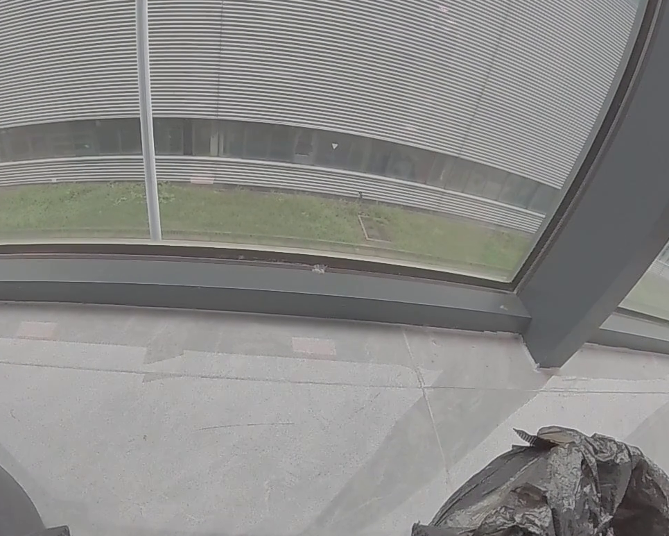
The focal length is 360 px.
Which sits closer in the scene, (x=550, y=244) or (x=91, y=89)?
(x=91, y=89)

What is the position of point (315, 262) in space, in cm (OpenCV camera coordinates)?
(-2.9, -0.8, 59.5)

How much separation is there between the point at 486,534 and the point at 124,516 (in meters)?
0.326

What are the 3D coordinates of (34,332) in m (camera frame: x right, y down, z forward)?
(-0.425, 0.074, 0.396)

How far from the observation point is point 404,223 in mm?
604

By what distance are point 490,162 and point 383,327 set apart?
307 mm

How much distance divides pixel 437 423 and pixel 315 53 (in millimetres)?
496

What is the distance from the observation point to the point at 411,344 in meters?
0.577

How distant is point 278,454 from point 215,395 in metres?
0.109

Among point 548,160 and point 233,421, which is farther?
point 548,160

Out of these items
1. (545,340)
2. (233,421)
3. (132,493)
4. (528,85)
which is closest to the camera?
(132,493)

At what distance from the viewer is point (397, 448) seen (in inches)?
16.49

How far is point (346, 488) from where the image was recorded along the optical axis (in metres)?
0.357

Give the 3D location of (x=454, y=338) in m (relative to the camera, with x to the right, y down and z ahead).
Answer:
(0.208, 0.113, 0.618)

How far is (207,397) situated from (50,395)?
20.4 cm

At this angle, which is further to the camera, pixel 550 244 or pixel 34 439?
pixel 550 244

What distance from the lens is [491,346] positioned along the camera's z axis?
630mm

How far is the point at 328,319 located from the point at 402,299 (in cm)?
12.2

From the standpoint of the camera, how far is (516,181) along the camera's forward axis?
58.9 cm

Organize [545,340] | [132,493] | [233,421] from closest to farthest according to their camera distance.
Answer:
[132,493]
[233,421]
[545,340]

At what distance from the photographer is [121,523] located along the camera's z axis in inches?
9.86

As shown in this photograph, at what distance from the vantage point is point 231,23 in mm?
391

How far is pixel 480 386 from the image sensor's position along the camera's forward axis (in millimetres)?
546
